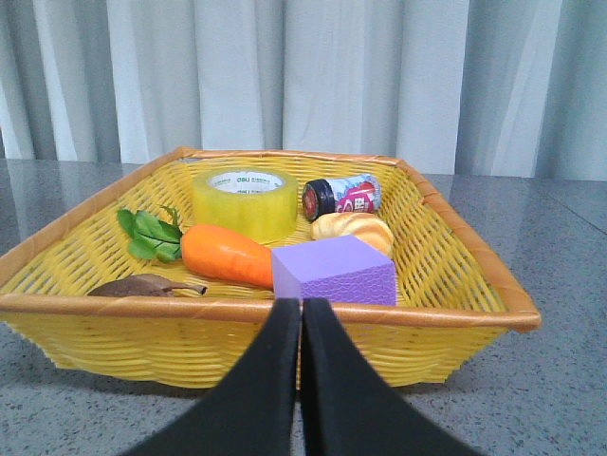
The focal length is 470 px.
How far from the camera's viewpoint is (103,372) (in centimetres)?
24.9

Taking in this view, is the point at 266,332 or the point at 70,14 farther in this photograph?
the point at 70,14

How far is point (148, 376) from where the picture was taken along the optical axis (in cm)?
25.1

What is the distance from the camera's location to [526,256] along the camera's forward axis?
18.28 inches

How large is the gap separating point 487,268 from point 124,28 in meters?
0.605

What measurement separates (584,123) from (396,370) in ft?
2.044

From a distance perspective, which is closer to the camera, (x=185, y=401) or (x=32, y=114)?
(x=185, y=401)

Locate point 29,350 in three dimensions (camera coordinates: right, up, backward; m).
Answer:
(-0.175, -0.086, -0.306)

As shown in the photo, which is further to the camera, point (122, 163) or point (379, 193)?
point (122, 163)

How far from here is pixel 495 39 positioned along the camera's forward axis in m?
0.672

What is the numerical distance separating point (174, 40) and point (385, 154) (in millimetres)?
360

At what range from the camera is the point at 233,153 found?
1.877 ft

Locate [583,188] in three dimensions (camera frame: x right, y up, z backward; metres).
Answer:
(0.413, 0.041, -0.688)

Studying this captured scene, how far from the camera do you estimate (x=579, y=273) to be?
17.10 inches

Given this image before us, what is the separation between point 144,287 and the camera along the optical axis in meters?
0.298

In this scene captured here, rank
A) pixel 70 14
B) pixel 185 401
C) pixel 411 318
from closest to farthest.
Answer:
pixel 411 318, pixel 185 401, pixel 70 14

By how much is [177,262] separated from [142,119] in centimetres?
39.5

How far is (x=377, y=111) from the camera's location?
2.388 ft

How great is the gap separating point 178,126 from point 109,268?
1.433 ft

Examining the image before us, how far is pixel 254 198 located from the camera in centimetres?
43.4

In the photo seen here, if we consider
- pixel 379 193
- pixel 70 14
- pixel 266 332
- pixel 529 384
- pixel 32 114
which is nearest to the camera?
pixel 266 332

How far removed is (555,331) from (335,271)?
195 mm

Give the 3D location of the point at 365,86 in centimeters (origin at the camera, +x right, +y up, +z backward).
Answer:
(9.7, 19.4, -70.1)
